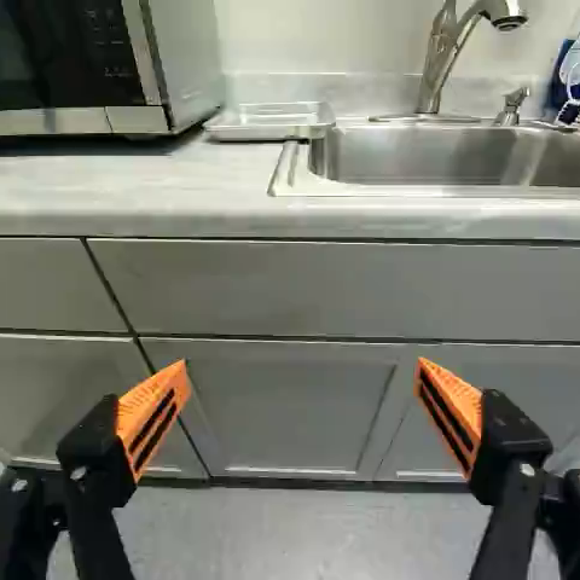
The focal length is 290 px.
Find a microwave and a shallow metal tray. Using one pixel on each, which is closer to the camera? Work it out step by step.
Microwave: at (127, 67), depth ≈ 37.8 cm
Shallow metal tray: at (276, 115), depth ≈ 72.0 cm
Compare the depths: 37.8 < 72.0
Closer: microwave
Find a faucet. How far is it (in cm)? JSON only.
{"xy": [450, 35], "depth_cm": 57.2}
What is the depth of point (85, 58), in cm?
37.2
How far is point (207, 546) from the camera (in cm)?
72.8
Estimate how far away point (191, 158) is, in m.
0.434
